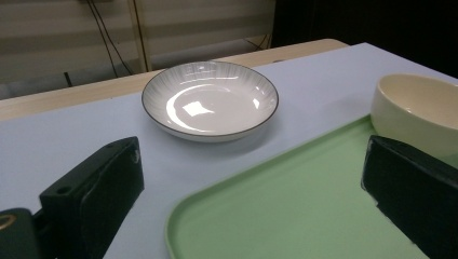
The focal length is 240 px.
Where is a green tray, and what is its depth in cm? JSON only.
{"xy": [293, 209], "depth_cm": 22.0}
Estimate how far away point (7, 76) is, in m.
1.108
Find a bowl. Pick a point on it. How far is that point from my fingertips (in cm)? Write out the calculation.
Where the fingertips would meet: at (249, 145), depth: about 11.4 cm
Bowl: at (211, 99), depth: about 34.6 cm
Ahead = object depth - fingertip depth = 34.6 - 11.4 = 23.2 cm
Right of the fingertips: about -3.6 cm
Down from the fingertips: about -5.1 cm
Distance = sqrt(ahead^2 + right^2 + down^2) = sqrt(23.2^2 + (-3.6)^2 + (-5.1)^2) = 24.0 cm
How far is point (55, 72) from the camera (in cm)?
120.2
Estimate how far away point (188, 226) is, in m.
0.202
